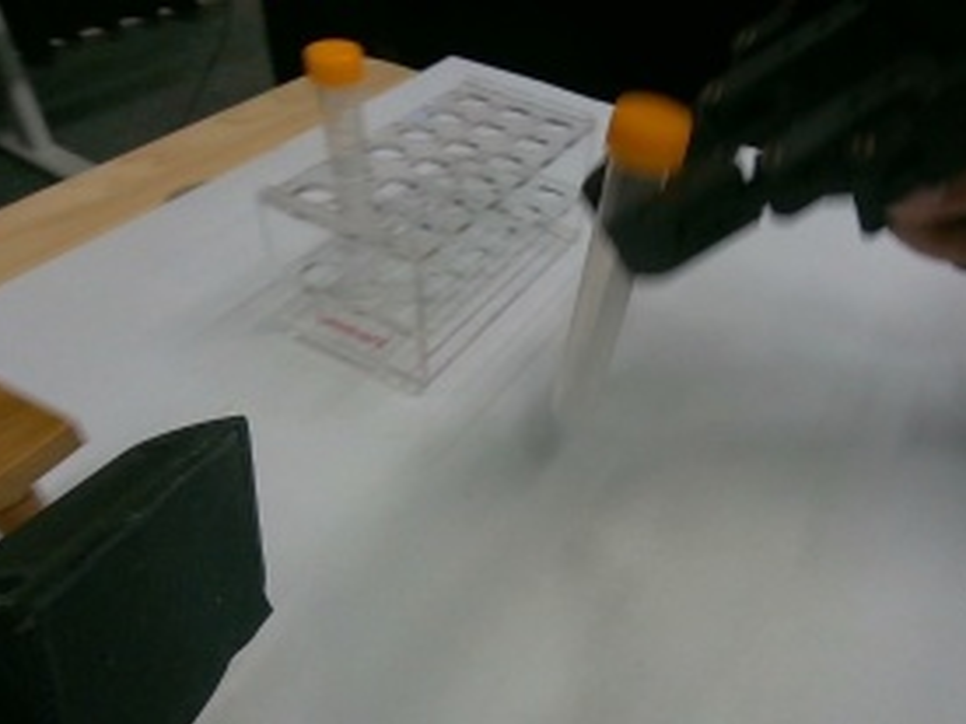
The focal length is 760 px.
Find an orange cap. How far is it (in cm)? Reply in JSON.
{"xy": [649, 134], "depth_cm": 19.2}
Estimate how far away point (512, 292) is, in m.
0.40
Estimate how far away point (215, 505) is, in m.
0.08
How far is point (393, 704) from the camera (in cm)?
23.8
